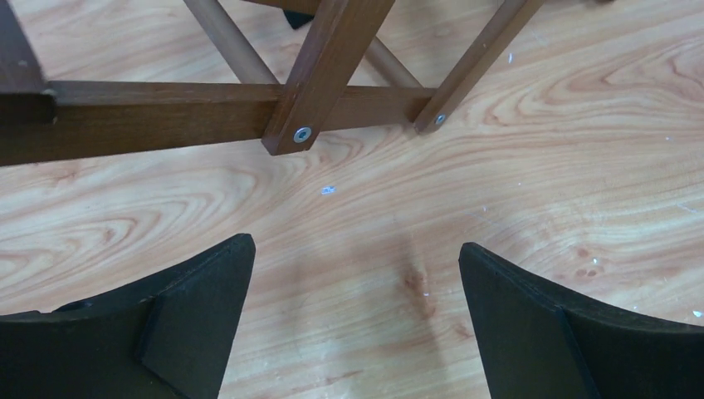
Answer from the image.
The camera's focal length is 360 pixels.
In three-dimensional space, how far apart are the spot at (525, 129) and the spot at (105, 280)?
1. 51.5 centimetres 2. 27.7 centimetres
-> 2
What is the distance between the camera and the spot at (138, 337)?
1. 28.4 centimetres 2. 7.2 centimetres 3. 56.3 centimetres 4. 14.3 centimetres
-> 2
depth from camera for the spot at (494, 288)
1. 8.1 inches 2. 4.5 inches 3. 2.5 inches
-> 2
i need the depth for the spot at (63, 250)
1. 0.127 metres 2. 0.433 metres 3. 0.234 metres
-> 3
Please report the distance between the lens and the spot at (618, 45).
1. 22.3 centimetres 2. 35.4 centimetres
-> 1
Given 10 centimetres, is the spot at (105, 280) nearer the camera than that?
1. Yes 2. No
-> 2
